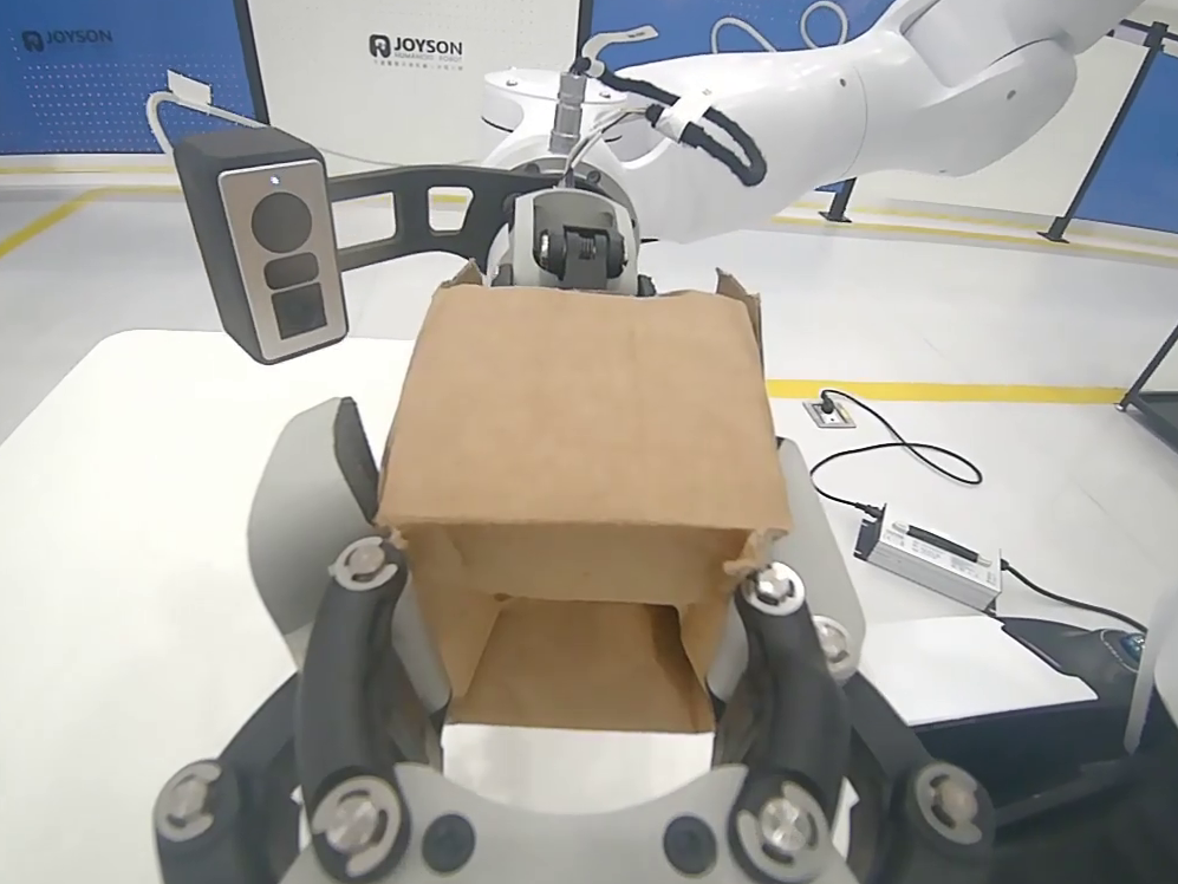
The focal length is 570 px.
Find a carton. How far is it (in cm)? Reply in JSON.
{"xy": [581, 486], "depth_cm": 9.6}
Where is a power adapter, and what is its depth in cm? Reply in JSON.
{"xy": [897, 546], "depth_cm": 117.0}
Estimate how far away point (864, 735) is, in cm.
7.9
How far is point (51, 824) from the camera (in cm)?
23.0
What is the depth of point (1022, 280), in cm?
260.6
